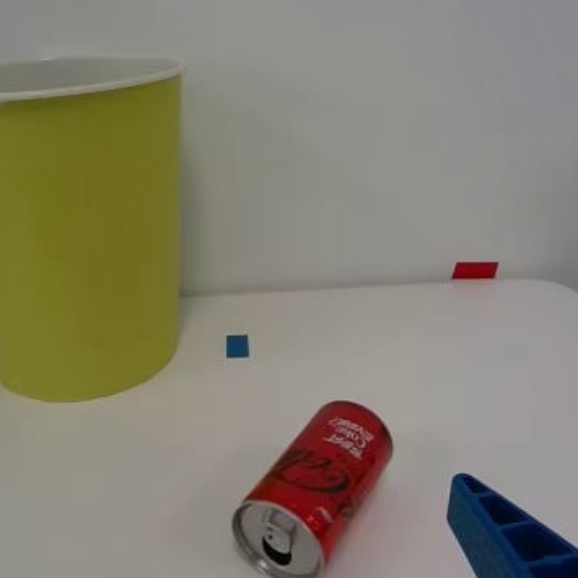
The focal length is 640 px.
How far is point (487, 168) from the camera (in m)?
0.596
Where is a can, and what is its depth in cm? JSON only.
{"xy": [300, 512], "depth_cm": 31.3}
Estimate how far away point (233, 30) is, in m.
0.534
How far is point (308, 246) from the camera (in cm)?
63.2
